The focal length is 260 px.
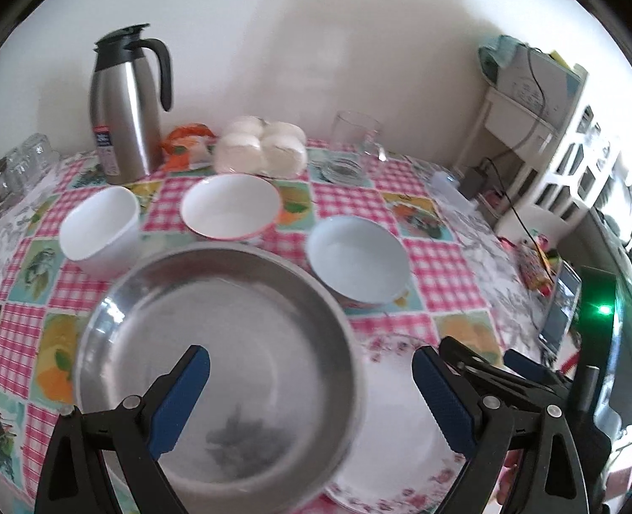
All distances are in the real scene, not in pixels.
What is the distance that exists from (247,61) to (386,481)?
0.678 m

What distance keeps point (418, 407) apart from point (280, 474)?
15.1cm

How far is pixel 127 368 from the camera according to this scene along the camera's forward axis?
0.157m

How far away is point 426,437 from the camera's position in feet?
0.631

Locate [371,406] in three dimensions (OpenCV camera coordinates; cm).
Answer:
(5.4, 13.8, 20.8)

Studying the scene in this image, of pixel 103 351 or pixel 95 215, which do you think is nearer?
pixel 103 351

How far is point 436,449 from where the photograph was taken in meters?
0.183

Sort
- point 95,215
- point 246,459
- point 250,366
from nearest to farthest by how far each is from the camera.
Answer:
point 246,459 < point 250,366 < point 95,215

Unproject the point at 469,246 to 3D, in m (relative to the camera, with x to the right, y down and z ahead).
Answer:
(0.278, -0.023, 0.409)

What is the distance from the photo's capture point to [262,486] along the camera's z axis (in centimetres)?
12.8

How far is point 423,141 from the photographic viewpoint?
60.3 cm

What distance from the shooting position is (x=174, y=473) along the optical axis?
11.3cm

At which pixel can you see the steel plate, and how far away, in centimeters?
(222, 365), 19.1 centimeters

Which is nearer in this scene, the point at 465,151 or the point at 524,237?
the point at 524,237

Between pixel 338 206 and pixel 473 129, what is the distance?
1.671 ft

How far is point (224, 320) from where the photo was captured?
0.214m

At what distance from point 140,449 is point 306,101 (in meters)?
0.606

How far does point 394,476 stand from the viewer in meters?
0.163
